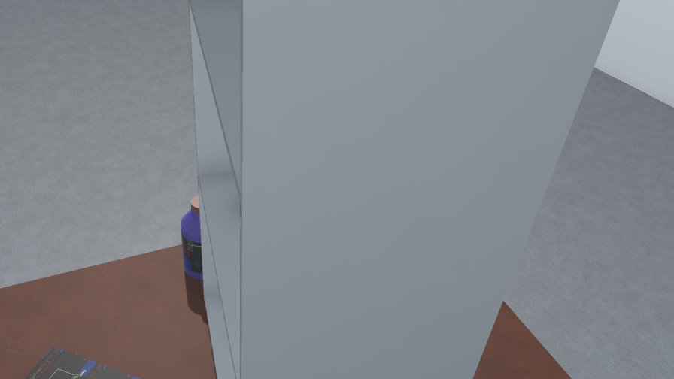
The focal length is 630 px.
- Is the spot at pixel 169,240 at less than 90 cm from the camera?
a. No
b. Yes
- a. No
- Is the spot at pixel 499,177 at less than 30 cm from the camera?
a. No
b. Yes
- a. No
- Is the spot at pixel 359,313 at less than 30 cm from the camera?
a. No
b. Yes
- a. No
